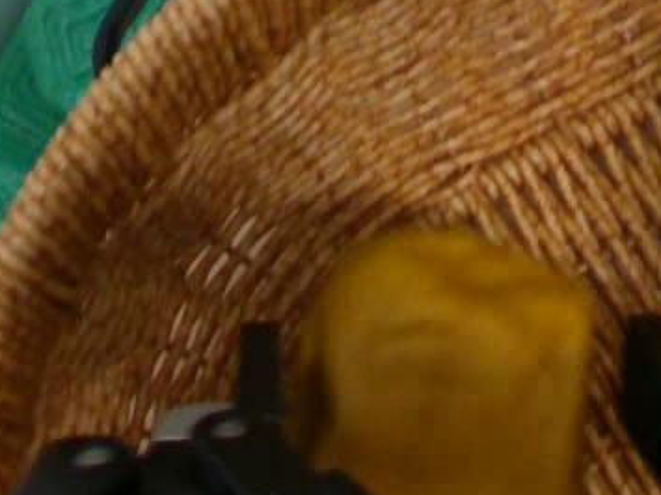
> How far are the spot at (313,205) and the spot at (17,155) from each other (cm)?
distance from the spot at (313,205) to the spot at (17,155) is roughly 26.9 centimetres
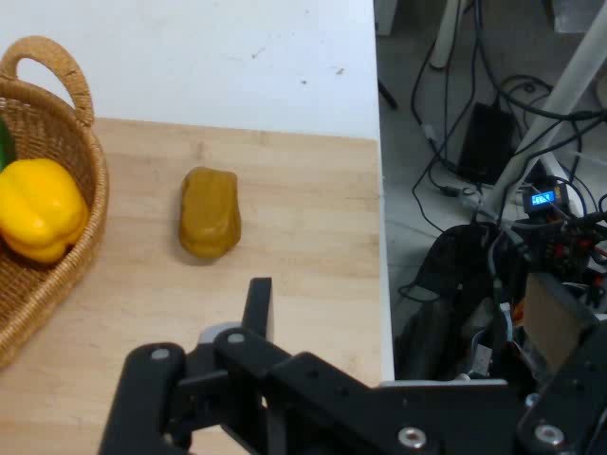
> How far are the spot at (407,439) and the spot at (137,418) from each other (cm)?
distance from the spot at (407,439) to the spot at (137,418) is roughly 4.9 centimetres
